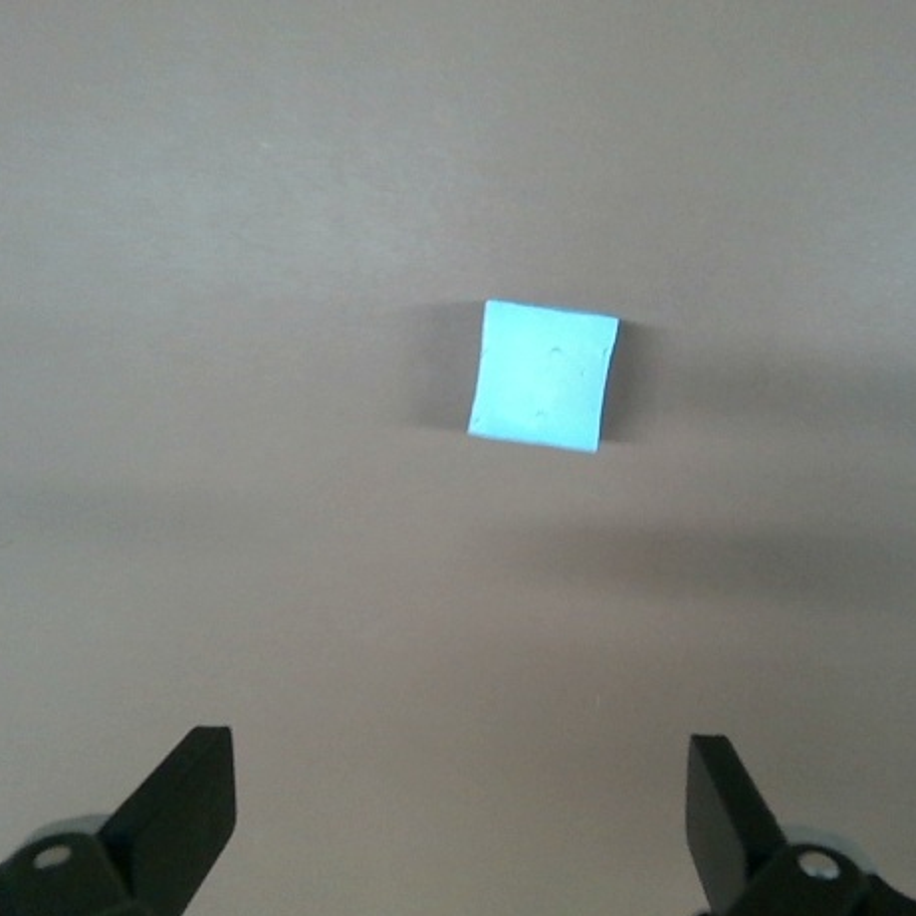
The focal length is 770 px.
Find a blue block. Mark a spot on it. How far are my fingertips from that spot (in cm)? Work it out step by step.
Where the fingertips would meet: at (461, 778), depth ≈ 16.4 cm
Blue block: at (546, 357), depth ≈ 35.1 cm
Forward = object depth - fingertip depth = 35.1 - 16.4 = 18.7 cm
Right of the fingertips ≈ 2.7 cm
Down from the fingertips ≈ -12.1 cm
Distance = √(forward² + right² + down²) = √(18.7² + 2.7² + (-12.1)²) = 22.4 cm
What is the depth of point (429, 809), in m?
0.47
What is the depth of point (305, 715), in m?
0.46
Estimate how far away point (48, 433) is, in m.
0.42
